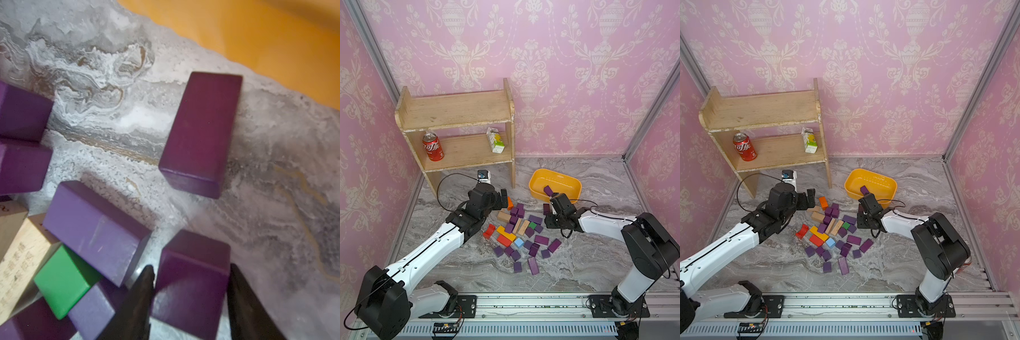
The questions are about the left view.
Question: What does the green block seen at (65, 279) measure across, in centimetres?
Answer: approximately 3.3 centimetres

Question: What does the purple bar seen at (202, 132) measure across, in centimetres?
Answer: approximately 3.0 centimetres

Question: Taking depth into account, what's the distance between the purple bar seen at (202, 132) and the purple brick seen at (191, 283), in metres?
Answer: approximately 0.062 metres

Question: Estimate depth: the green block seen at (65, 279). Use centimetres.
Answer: approximately 11.2 centimetres

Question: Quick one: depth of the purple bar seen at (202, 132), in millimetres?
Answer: approximately 92 millimetres

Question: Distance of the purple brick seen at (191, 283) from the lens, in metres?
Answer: approximately 0.080 metres

